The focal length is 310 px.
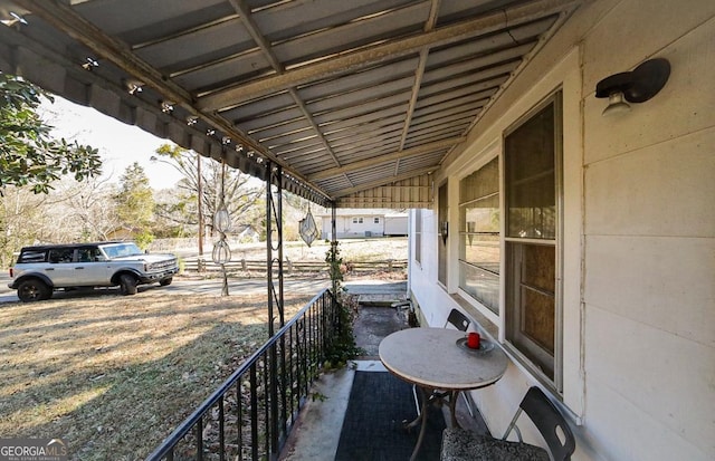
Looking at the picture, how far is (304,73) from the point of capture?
136cm

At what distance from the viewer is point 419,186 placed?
208 inches

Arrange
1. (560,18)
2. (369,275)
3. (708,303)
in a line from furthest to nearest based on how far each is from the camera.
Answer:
(369,275), (560,18), (708,303)

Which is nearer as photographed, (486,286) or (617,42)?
(617,42)

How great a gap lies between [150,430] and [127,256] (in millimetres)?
8101

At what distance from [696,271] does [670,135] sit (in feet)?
1.29

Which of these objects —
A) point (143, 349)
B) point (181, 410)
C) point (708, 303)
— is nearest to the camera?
point (708, 303)

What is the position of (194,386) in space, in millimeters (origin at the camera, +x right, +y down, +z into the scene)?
(-1955, 1881, 3678)

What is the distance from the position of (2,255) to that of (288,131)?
60.0 feet

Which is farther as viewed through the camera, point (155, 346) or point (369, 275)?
point (369, 275)

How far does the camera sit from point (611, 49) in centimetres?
113

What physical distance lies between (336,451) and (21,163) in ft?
13.8

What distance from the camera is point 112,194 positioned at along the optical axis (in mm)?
15938

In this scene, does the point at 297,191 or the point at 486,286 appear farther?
the point at 297,191

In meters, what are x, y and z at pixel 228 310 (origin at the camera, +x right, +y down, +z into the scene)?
(-2.97, 1.85, 7.04)

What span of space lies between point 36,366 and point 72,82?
5.52 meters

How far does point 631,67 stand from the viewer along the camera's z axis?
1.04m

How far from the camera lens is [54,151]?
3.54m

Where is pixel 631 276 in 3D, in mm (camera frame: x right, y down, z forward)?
(909, 152, 1014)

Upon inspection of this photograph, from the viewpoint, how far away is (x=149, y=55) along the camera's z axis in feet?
3.54

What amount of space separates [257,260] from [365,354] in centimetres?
1053

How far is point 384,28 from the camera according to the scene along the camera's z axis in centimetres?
126

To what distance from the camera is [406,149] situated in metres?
3.34
